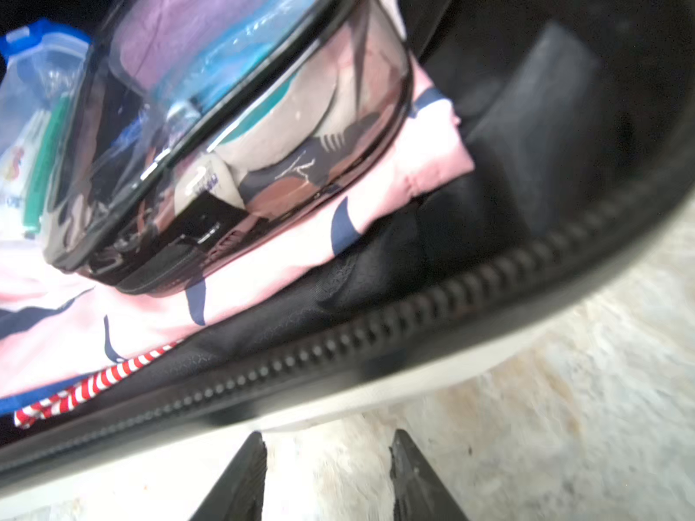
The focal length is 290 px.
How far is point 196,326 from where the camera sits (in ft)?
0.376

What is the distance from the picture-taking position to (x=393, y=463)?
8.7cm

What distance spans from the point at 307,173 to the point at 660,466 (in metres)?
0.138

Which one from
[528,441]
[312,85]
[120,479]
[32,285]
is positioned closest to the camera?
[312,85]

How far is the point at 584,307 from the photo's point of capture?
0.121 meters

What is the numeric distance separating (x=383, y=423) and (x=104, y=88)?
18.3 cm

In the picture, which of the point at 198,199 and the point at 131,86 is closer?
the point at 198,199

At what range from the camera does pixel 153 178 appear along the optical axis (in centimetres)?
8.9

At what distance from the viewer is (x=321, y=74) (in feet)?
0.288

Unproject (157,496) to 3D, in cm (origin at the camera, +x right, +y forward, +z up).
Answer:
(-11.0, 15.2, -12.8)

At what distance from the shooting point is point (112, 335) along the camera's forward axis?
4.47 inches

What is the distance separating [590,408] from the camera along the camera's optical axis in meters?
0.107

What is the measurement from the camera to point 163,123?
9.4 cm

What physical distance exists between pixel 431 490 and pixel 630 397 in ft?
0.283

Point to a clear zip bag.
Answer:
[10,149]

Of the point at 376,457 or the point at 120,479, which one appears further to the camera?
the point at 120,479

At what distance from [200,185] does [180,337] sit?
6.4cm

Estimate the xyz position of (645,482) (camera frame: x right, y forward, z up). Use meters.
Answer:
(0.091, 0.094, -0.064)

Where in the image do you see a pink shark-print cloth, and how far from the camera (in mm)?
[55, 324], 120 mm
